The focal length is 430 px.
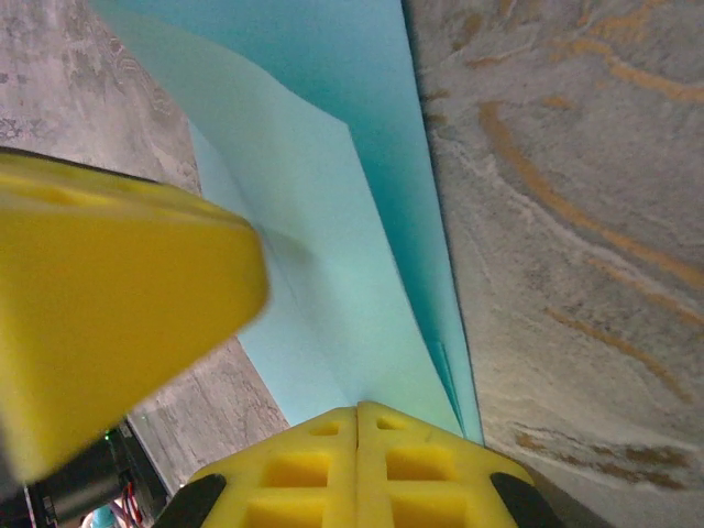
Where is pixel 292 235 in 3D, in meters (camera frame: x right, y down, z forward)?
(-0.014, -0.007, 0.099)

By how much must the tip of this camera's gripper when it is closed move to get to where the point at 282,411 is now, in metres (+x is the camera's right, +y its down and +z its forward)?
(-0.023, 0.010, 0.039)

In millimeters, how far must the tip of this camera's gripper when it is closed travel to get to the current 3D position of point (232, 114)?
83

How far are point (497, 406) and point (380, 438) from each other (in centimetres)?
2.1

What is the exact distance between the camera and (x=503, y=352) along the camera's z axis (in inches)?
2.60

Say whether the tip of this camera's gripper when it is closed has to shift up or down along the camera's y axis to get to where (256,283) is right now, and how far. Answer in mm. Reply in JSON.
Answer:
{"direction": "up", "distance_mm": 32}

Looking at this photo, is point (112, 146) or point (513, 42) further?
point (112, 146)

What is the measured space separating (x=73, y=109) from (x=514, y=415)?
0.330 metres

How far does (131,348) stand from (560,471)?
6.3cm

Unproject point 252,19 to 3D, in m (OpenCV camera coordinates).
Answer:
(-0.022, -0.054, 0.094)

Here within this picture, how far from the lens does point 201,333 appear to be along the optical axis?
0.063 metres

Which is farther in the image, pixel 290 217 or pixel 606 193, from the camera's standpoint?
pixel 290 217

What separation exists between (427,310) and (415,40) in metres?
0.044

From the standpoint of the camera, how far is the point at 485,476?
0.063m

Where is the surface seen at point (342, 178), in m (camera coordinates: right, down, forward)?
(-0.002, -0.016, 0.080)

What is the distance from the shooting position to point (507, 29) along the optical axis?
0.181 feet

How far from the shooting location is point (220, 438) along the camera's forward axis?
18.5 centimetres

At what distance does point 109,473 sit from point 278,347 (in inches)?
13.93

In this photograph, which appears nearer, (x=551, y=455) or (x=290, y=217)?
(x=551, y=455)

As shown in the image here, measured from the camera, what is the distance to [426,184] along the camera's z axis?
0.224ft

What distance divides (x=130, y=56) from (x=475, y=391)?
182 millimetres

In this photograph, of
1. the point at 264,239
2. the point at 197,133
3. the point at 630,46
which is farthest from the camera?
the point at 197,133

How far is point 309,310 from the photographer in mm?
101

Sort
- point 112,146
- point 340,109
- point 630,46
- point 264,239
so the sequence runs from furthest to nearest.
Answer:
point 112,146
point 264,239
point 340,109
point 630,46

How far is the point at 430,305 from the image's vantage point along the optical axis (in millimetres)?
73

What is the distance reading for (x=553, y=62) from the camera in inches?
2.04

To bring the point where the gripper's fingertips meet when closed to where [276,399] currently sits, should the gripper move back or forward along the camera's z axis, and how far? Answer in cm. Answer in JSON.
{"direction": "forward", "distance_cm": 3.9}
